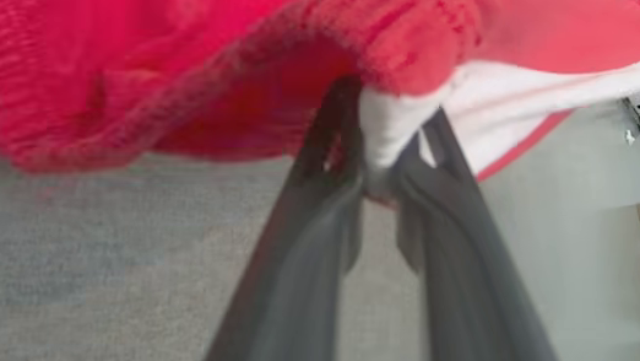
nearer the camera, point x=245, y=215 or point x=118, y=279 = Point x=118, y=279
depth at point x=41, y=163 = 6.2 in
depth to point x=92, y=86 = 6.7 in
